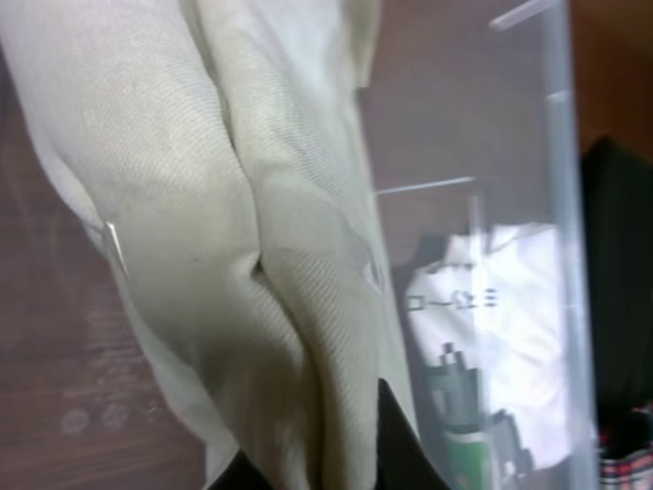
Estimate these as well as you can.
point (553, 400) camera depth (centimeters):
32.4
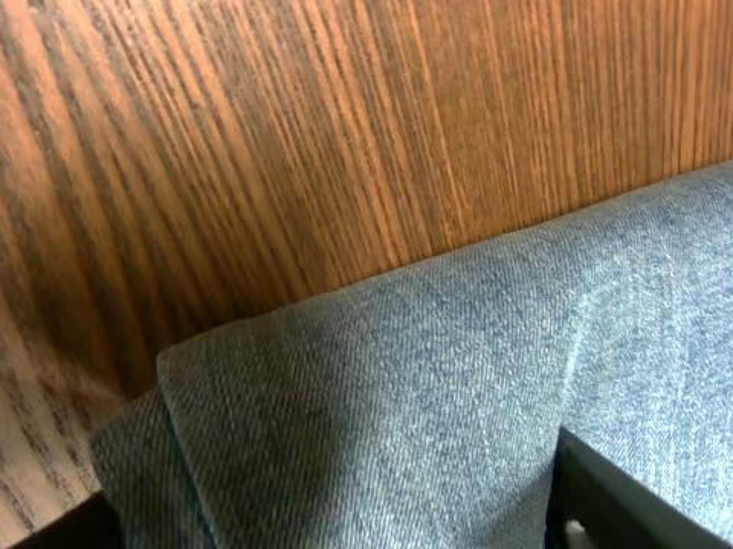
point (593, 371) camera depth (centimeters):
9.8
